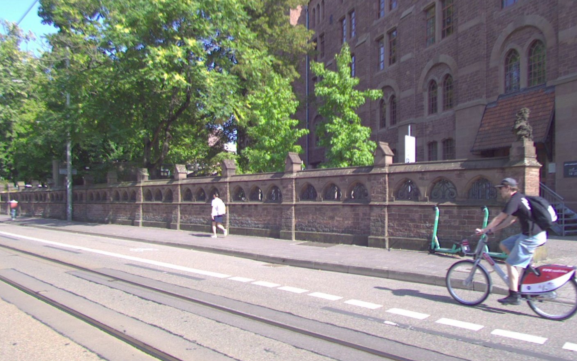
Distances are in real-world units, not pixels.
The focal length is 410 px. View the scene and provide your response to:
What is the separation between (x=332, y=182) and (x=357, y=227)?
164cm

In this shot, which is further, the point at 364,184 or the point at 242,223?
the point at 242,223

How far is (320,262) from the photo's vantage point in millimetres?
9443

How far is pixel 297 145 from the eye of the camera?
58.0 feet

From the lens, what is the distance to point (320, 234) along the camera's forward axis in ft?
41.6

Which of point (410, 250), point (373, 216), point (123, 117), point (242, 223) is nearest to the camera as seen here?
point (410, 250)

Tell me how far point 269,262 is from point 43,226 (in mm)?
19944

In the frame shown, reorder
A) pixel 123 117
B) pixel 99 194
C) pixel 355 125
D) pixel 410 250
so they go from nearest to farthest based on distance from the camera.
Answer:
pixel 410 250, pixel 355 125, pixel 123 117, pixel 99 194

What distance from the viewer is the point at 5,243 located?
50.0ft

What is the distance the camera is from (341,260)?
371 inches

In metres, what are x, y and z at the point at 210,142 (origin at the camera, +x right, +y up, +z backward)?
(-5.45, 2.63, -29.33)

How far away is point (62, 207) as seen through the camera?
92.8 feet

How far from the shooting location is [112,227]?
2154 cm

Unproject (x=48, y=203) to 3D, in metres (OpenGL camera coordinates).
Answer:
(-17.47, -1.68, -30.53)

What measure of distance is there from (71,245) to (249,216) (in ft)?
20.3

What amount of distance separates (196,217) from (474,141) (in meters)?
13.3

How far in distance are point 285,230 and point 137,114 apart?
40.4ft

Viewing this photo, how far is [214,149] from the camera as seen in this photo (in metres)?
28.2

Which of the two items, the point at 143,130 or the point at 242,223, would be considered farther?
the point at 143,130

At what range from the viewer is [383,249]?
35.3 ft

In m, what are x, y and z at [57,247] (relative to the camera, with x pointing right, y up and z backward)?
(-7.62, -2.17, -13.77)

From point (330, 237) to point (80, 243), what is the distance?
9276mm

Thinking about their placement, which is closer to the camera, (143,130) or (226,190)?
(226,190)
